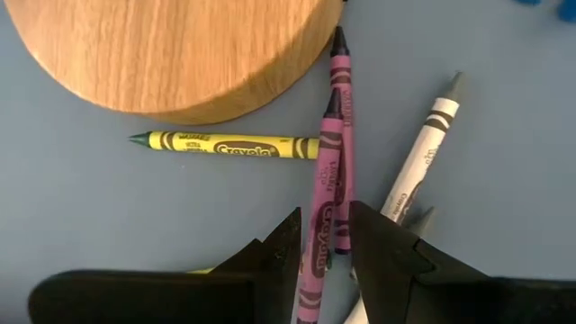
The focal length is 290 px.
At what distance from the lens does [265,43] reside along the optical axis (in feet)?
0.311

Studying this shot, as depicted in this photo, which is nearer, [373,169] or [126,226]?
[373,169]

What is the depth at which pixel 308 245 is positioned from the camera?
107 mm

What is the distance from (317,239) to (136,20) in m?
0.102

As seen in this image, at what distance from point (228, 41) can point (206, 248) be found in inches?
3.51

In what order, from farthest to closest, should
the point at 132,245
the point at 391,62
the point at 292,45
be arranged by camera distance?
the point at 132,245 > the point at 391,62 > the point at 292,45

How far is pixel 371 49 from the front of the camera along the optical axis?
0.389ft

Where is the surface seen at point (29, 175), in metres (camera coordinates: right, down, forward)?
(-0.138, 0.005, 0.153)

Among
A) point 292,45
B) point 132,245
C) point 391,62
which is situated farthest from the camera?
point 132,245

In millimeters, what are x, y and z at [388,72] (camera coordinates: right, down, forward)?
(40, -37, 117)

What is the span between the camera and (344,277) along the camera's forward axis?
122 mm

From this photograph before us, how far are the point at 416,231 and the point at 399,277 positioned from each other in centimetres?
5.2

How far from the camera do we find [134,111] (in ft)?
0.344

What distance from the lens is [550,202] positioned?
0.107 meters

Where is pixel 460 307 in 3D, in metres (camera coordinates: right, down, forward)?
(0.026, 0.022, 0.044)

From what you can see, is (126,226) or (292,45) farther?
(126,226)

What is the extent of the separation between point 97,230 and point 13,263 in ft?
0.184

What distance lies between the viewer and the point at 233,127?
0.130 m

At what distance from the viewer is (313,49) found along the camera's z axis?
112mm

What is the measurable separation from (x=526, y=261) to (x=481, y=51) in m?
0.081

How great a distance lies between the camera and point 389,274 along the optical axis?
0.069 m

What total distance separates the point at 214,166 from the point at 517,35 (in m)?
0.132

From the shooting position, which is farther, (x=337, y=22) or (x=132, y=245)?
(x=132, y=245)
